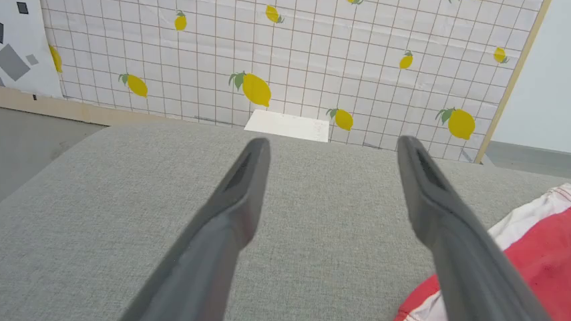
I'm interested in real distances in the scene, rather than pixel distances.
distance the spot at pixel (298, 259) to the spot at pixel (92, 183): 22 cm
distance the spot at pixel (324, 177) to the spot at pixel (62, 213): 24 cm
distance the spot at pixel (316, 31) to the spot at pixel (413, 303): 71 cm
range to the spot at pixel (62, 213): 30 cm
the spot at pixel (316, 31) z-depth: 79 cm
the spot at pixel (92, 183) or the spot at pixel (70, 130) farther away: the spot at pixel (70, 130)
